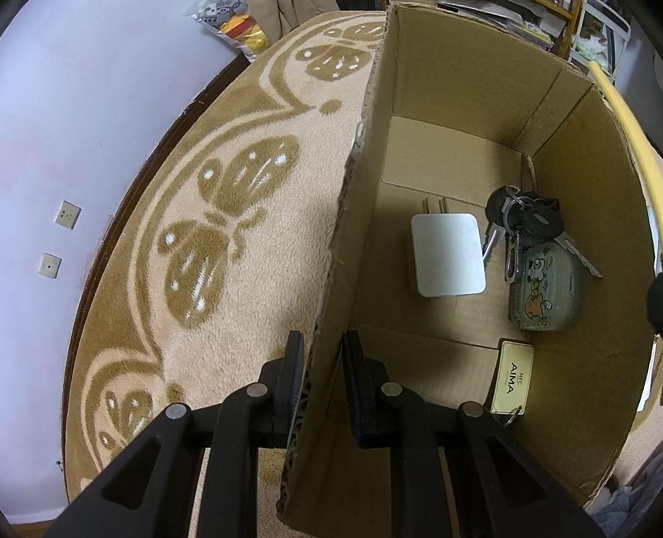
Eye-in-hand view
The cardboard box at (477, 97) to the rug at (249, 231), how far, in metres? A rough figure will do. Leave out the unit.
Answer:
0.21
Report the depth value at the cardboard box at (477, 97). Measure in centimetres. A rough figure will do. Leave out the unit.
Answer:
14
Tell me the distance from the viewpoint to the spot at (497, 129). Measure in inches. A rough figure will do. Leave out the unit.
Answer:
7
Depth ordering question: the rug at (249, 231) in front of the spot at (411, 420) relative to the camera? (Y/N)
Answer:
N.
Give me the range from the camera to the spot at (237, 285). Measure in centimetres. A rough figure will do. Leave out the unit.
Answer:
20
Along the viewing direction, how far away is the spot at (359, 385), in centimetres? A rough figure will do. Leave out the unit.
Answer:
8
